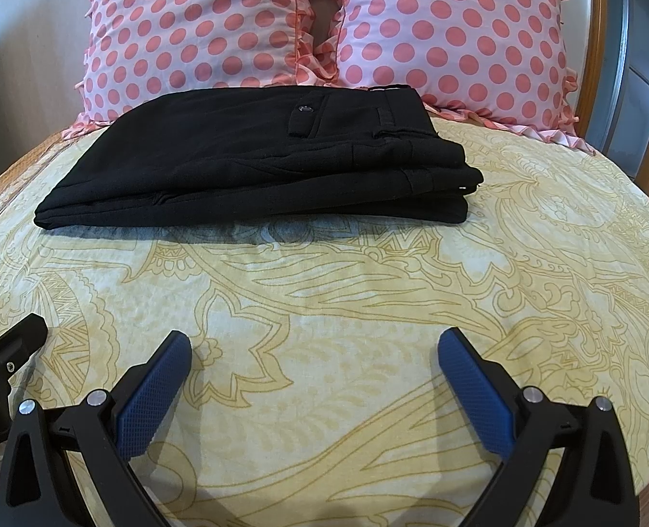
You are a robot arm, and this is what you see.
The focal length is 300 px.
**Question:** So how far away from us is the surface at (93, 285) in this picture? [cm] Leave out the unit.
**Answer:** 12.8

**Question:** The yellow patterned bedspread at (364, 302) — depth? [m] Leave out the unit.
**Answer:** 0.124

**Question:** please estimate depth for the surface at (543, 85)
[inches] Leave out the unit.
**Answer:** 11.2

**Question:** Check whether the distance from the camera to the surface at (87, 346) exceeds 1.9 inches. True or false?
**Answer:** True

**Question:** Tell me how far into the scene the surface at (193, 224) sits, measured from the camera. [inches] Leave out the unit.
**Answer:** 6.2

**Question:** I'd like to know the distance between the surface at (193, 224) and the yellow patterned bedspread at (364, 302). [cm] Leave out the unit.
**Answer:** 10.5

